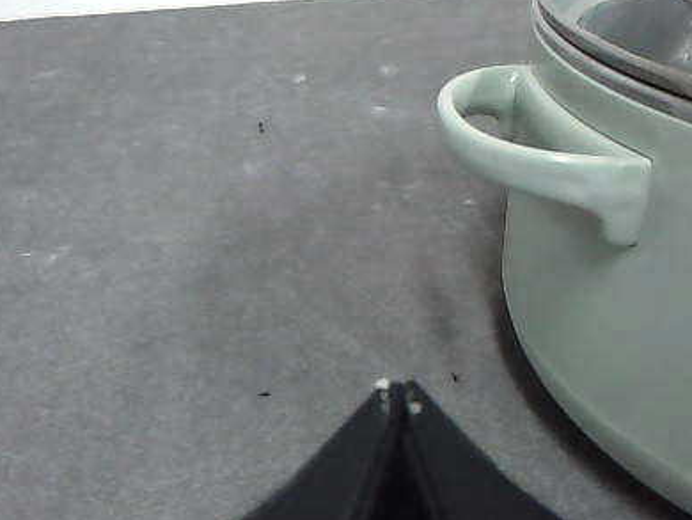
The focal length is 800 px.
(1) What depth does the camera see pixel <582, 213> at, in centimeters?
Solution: 21.2
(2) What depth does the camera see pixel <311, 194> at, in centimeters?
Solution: 43.7
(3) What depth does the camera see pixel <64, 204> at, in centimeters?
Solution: 44.3
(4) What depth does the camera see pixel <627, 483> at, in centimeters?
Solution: 25.7
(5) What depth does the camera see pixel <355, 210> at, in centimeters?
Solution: 41.9
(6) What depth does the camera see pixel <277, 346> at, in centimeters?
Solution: 33.0
